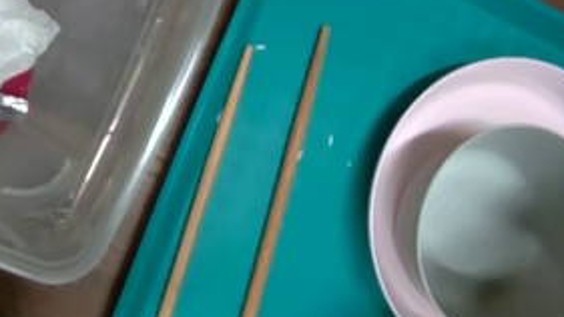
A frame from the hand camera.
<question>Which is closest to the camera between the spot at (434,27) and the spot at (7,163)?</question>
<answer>That's the spot at (7,163).</answer>
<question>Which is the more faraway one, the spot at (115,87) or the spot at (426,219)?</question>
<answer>The spot at (426,219) is deeper.</answer>
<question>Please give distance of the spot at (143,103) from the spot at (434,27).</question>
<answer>I get 18.2 centimeters.</answer>
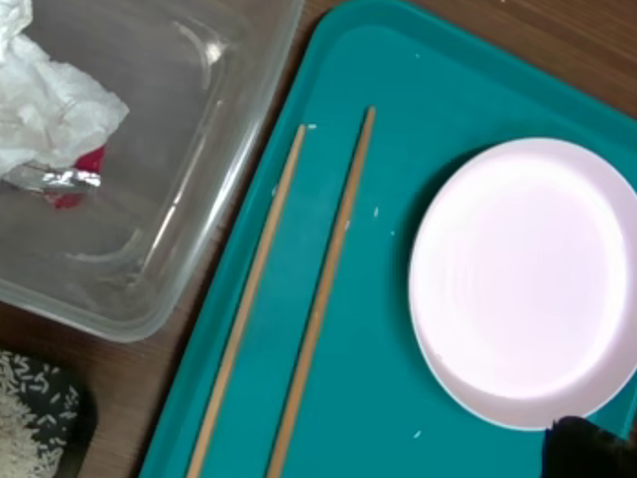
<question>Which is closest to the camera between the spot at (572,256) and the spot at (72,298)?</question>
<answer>That's the spot at (72,298).</answer>
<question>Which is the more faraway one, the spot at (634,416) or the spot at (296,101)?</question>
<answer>The spot at (634,416) is deeper.</answer>
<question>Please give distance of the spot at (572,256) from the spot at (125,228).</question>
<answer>I get 29.9 centimeters.</answer>
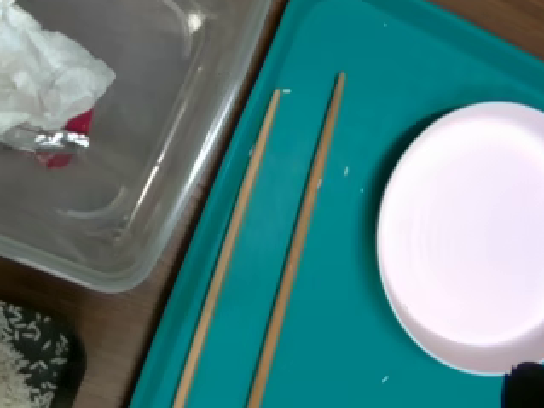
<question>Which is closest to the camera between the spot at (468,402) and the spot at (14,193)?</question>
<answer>That's the spot at (14,193).</answer>
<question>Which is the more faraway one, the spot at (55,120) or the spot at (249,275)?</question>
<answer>The spot at (249,275) is deeper.</answer>
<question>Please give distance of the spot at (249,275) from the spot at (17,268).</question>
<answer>I get 14.1 centimeters.</answer>
